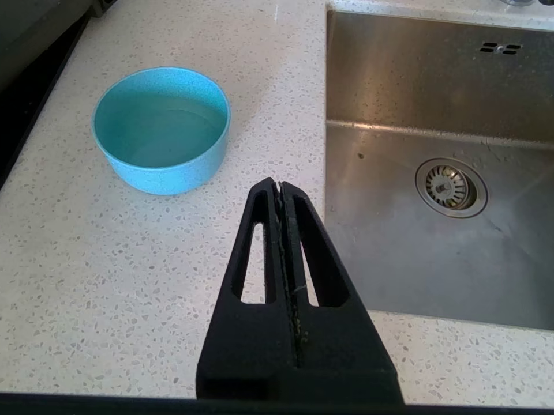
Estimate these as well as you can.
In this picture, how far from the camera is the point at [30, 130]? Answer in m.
Approximately 0.329 m.
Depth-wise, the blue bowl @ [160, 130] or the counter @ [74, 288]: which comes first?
The counter is closest.
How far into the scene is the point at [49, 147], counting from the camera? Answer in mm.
Approximately 322 mm.
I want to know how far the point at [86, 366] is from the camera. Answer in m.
Close to 0.239 m.
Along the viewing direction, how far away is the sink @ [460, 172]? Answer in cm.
Maybe 52.5 cm.
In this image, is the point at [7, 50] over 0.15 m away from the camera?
Yes.
